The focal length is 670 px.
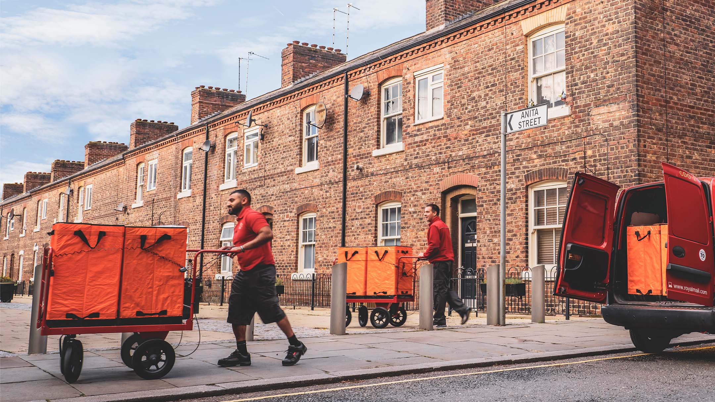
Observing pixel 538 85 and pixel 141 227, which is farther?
pixel 538 85

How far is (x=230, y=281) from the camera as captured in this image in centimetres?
2431

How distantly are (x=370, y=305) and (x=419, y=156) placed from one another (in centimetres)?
412

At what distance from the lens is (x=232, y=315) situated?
7172 mm

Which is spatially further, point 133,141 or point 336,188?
point 133,141

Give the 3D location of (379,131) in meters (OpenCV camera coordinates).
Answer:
(0.62, -1.97, 18.86)

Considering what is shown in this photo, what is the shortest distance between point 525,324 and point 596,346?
9.95 feet

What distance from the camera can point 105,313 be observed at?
6.29m

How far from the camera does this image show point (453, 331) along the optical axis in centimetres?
1060

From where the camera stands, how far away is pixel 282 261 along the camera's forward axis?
874 inches

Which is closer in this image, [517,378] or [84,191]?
[517,378]

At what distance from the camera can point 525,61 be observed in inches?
592

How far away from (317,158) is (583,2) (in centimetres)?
977

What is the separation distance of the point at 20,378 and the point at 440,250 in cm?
664

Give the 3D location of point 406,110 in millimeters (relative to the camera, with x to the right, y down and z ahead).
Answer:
(1318, -2423, 17922)

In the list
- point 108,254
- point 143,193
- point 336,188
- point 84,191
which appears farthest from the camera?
point 84,191

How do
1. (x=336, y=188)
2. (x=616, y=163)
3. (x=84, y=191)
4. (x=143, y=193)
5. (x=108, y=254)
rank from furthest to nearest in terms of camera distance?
(x=84, y=191) → (x=143, y=193) → (x=336, y=188) → (x=616, y=163) → (x=108, y=254)

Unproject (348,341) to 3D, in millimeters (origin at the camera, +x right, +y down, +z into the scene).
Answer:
(-130, 1936, 9219)

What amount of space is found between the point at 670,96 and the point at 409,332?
755 centimetres

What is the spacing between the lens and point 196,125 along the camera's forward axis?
27.8m

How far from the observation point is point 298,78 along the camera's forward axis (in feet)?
79.4

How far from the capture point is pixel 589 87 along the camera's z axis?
13.7 meters

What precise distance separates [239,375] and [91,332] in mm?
1426
